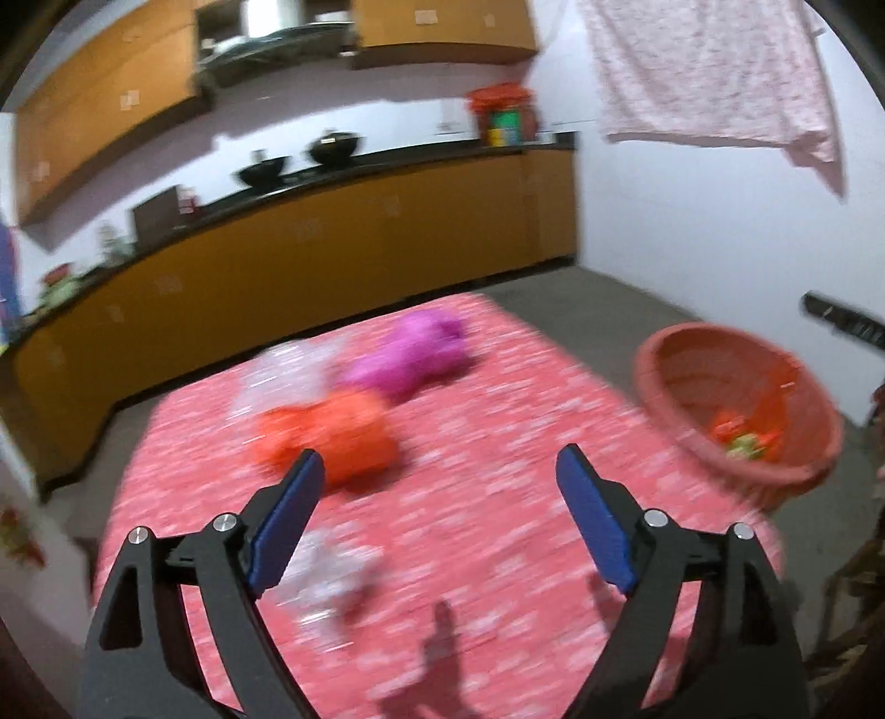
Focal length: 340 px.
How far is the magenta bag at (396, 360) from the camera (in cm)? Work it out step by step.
Physical size: about 13.7 cm
Endpoints: (345, 386), (464, 327)
Size in the image = sqrt((464 - 345)^2 + (386 - 327)^2) = 133 px
Distance from the camera = focal length * physical size / size in the image = 340 * 13.7 / 133 = 35.0 cm
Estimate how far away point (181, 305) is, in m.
1.30
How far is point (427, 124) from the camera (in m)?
1.80
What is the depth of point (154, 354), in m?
1.33
